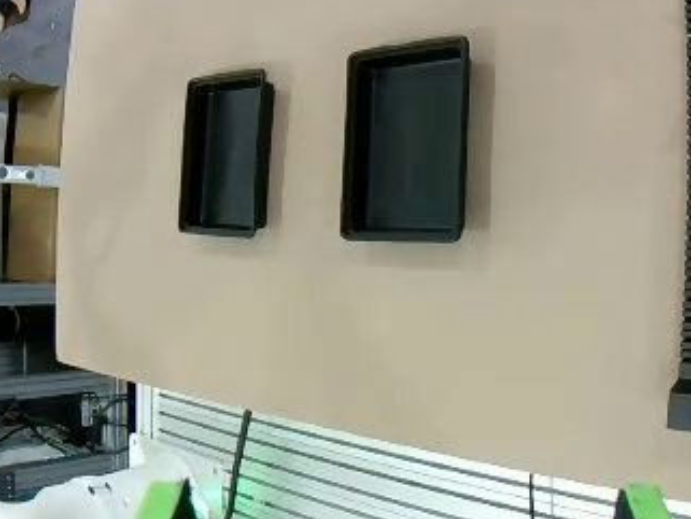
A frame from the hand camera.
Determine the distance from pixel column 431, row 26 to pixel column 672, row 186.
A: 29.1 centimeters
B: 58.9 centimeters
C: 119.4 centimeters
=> A
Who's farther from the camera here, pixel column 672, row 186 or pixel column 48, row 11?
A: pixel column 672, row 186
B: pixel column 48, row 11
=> B
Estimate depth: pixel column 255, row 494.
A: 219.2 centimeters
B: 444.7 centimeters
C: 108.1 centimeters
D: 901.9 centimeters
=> C
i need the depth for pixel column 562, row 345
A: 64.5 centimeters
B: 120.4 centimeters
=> A
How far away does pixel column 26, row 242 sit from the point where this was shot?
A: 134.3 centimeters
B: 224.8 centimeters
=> B
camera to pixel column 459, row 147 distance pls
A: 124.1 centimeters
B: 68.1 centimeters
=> B
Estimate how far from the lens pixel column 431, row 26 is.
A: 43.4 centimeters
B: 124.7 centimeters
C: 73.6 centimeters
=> C
